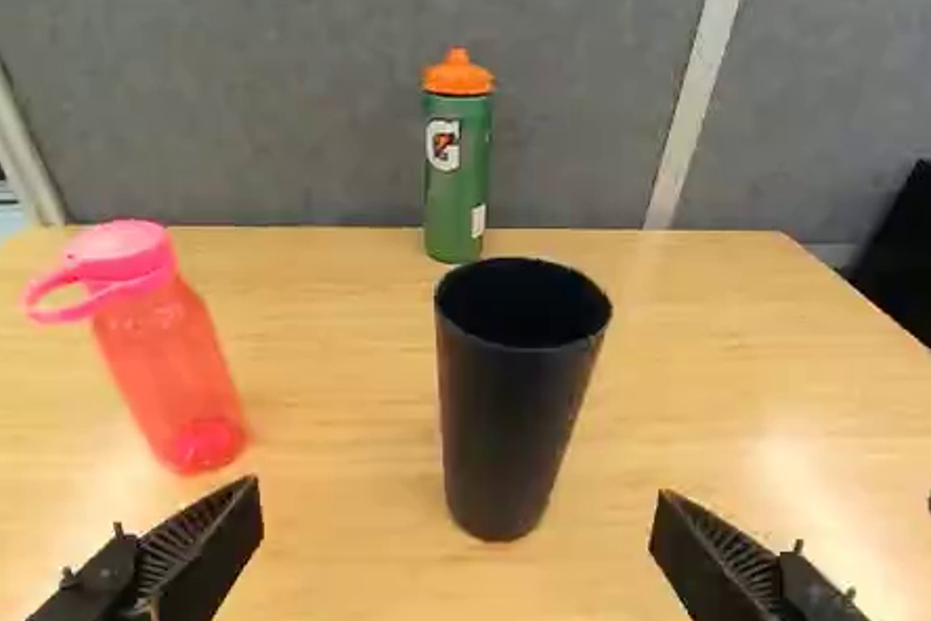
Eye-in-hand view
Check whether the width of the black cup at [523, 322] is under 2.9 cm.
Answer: No
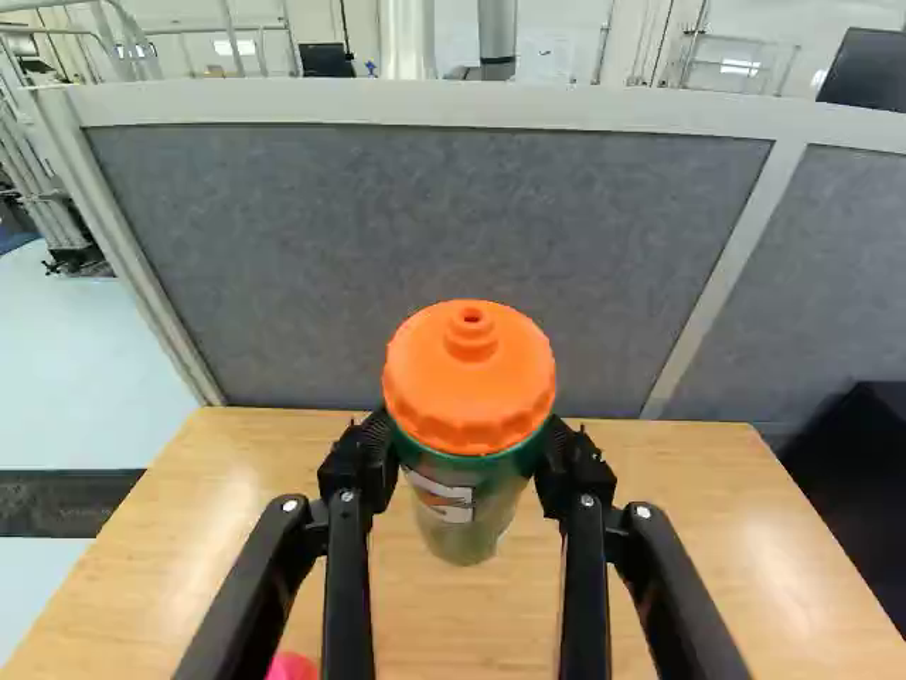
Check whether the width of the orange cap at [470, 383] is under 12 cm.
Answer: Yes
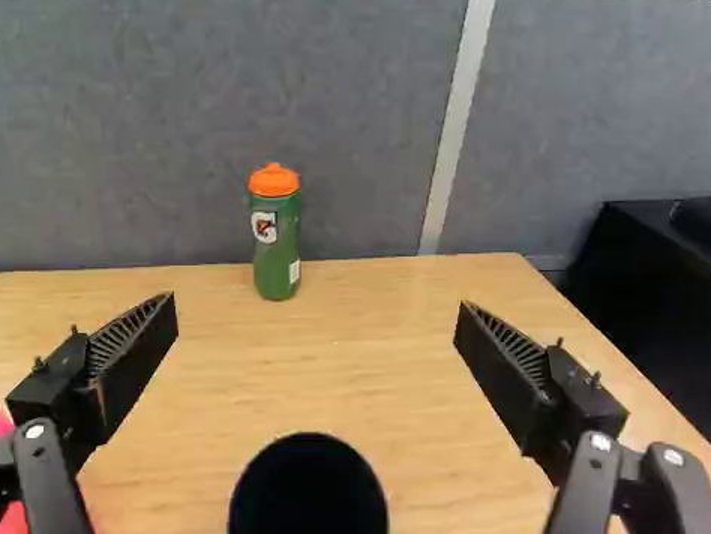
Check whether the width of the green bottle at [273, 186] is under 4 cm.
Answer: No
